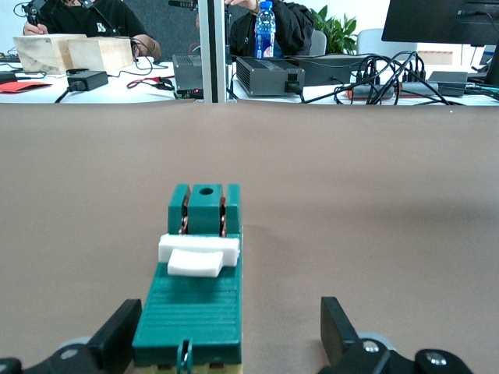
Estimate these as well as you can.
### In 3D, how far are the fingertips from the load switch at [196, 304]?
Roughly 0.039 m.

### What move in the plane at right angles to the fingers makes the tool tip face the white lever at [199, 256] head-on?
Left: 0.014 m, up: 0.034 m.

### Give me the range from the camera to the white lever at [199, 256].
Roughly 0.138 m.

